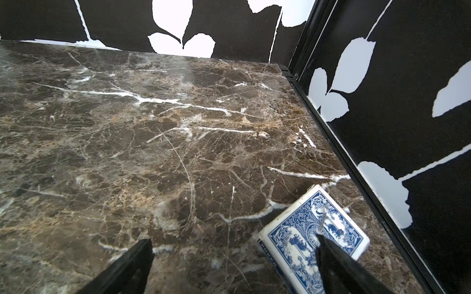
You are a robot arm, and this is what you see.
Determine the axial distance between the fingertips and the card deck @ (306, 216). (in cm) approx. 5.8 cm
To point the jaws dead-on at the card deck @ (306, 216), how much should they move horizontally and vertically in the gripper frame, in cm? 7.1 cm to the right, 4.0 cm down
